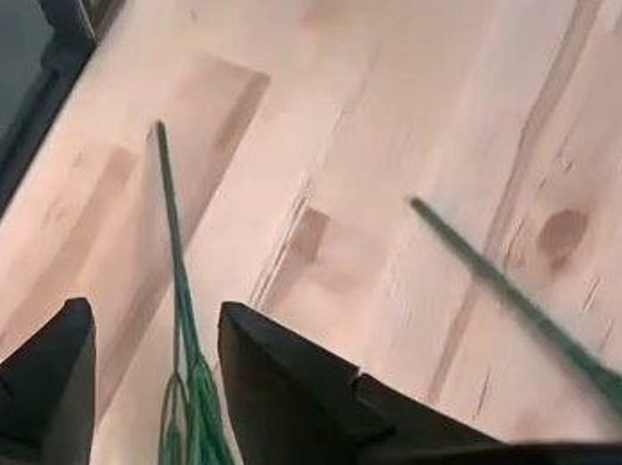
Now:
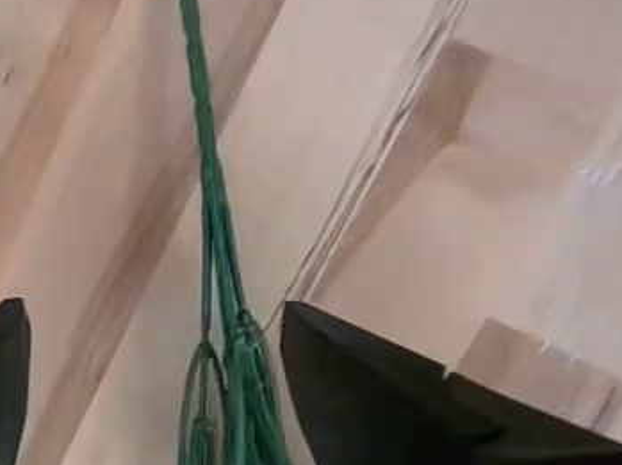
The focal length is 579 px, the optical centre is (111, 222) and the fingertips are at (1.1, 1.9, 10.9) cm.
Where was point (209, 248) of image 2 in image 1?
[178, 315]
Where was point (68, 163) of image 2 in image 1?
[94, 266]
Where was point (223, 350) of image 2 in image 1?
[186, 377]
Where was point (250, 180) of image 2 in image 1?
[202, 280]
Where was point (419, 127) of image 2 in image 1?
[294, 254]
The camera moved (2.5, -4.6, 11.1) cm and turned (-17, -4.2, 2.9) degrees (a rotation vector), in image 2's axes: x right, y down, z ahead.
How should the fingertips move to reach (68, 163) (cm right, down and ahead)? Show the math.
In image 1: (94, 266)
Lens distortion: small
Without the rotation = (94, 266) rotated by (17, 4.2, -2.9) degrees = (135, 92)
Disparity in y = 92 - 163 = -71 px
Pixels from centre = 92 - 222 = -130 px
Depth = (focal length * move down - pixels from centre * move ahead) / disparity = (579 * (-4.6) - (-130) * 11.1) / (-71) = (-2663.4 - (-1443)) / (-71) = -1220.4 / (-71) = 17.2 cm
Right of the camera = (x - centre x) * depth / focal length = (68 - 111) * 17.2 / 579 = -1.3 cm
Down from the camera = (y - centre y) * depth / focal length = (163 - 222) * 17.2 / 579 = -1.8 cm
From the fingertips = (right, down, depth) - fingertips = (-1.3, -1.8, 17.2) - (1.1, 1.9, 10.9) = (-2.4, -3.7, 6.3) cm
Between the fingers? no
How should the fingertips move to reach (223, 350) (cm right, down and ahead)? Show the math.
In image 1: (186, 377)
Lens distortion: small
Without the rotation = (186, 377) rotated by (17, 4.2, -2.9) degrees = (230, 197)
Disparity in y = 197 - 350 = -153 px
Pixels from centre = 197 - 222 = -25 px
Depth = (focal length * move down - pixels from centre * move ahead) / disparity = (579 * (-4.6) - (-25) * 11.1) / (-153) = (-2663.4 - (-277.5)) / (-153) = -2385.9 / (-153) = 15.6 cm
Right of the camera = (x - centre x) * depth / focal length = (223 - 111) * 15.6 / 579 = 3.0 cm
Down from the camera = (y - centre y) * depth / focal length = (350 - 222) * 15.6 / 579 = 3.4 cm
From the fingertips = (right, down, depth) - fingertips = (3.0, 3.4, 15.6) - (1.1, 1.9, 10.9) = (1.9, 1.5, 4.7) cm
Between the fingers? no
